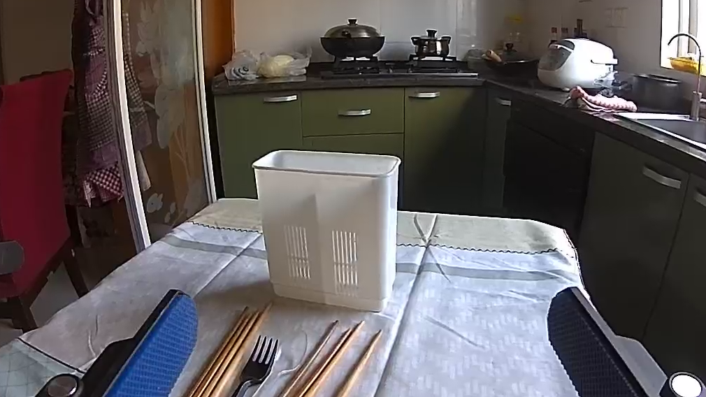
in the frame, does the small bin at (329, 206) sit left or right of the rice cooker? Left
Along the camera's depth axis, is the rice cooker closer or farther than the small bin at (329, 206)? Farther
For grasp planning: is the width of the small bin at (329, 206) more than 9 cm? Yes
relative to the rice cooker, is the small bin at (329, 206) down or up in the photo Down
